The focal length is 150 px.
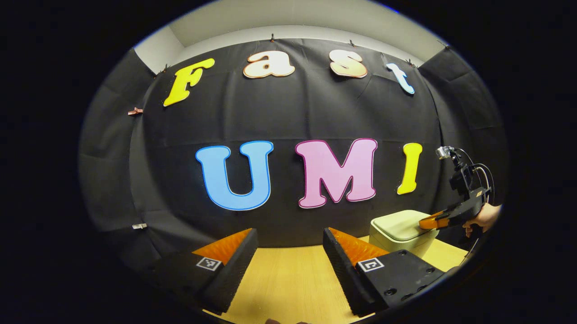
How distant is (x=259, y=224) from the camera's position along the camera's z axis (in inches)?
23.20

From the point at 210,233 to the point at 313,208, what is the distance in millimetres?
543

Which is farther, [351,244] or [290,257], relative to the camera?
[290,257]

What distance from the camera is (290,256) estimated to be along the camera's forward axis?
1.901ft

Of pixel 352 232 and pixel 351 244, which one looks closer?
pixel 351 244

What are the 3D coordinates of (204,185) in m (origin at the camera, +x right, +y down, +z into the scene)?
(-0.367, 0.097, 0.538)

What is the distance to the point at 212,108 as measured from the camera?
20.39 inches

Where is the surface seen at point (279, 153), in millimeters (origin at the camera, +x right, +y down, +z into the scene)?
(-40, -55, 555)

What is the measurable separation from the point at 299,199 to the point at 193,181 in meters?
0.473

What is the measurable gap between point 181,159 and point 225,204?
0.310 metres

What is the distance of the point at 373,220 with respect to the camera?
15.86 inches

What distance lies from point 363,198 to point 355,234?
0.242 metres

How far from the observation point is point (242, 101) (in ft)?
1.731

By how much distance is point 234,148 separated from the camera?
53.5 centimetres

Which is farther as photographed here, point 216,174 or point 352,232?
point 352,232

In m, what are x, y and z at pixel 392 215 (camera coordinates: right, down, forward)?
(0.369, 0.204, 0.391)

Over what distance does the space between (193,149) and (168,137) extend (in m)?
0.206

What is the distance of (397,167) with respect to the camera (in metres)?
0.562

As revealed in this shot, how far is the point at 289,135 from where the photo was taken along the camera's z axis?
55.1 cm

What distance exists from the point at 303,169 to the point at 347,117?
0.322 metres

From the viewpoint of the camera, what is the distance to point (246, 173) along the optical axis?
546 millimetres
